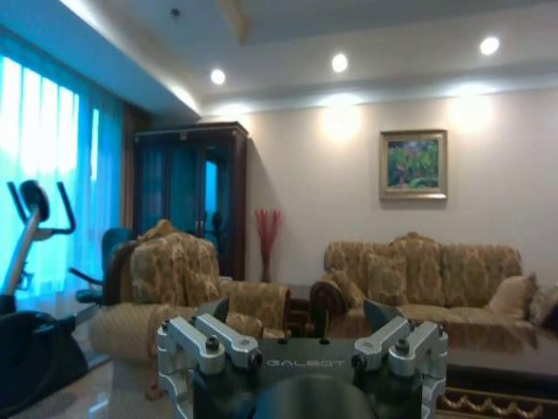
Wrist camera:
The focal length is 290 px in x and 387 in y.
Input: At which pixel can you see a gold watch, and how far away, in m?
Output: Can't see any gold watch
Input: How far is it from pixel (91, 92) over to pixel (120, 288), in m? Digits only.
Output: 2.72
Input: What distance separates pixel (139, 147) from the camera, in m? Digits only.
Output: 4.01
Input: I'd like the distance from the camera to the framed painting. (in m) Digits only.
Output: 3.55
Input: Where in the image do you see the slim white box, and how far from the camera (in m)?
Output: Not visible
